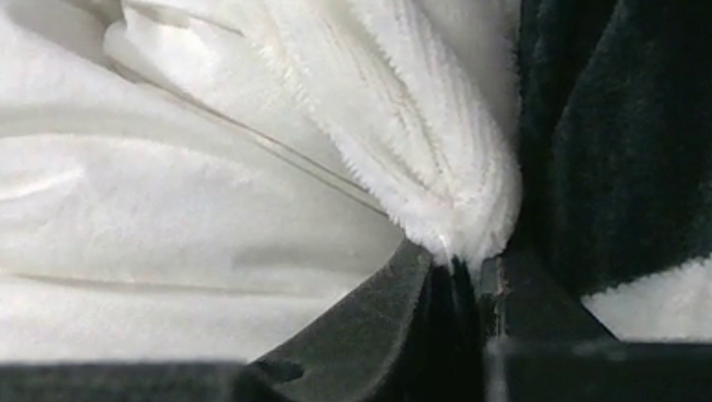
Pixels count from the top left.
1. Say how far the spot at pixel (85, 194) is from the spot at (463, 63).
2.7in.
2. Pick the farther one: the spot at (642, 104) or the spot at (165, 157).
The spot at (165, 157).
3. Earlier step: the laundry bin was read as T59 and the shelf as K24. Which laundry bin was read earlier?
The laundry bin was read as T59.
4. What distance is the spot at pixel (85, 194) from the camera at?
5.8in.
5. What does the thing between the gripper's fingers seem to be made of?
It seems to be a soft, fuzzy plush fabric.
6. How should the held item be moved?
Keep a firm grip on the bunched part and pull slowly so it doesn't slip or snag.
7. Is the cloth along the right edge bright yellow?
No, the cloth along the right edge is mostly very dark, with some white at the bottom.
